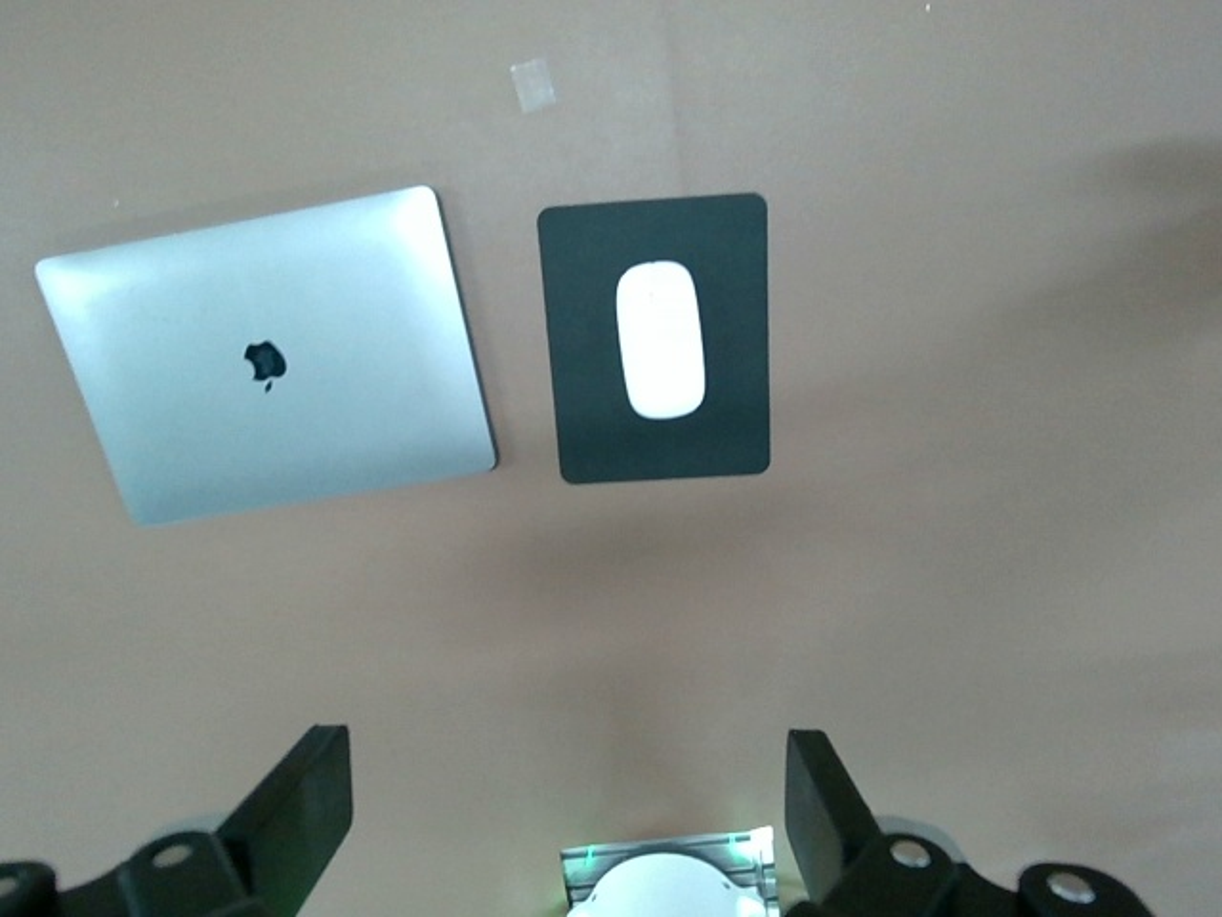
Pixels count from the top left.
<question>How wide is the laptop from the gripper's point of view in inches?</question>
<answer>8 in.</answer>
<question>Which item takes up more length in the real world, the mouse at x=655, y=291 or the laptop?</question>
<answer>The laptop.</answer>
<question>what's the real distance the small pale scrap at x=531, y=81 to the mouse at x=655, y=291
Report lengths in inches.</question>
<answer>6 in.</answer>
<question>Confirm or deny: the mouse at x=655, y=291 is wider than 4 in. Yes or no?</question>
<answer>No.</answer>
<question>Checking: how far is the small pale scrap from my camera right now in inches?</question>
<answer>20 in.</answer>
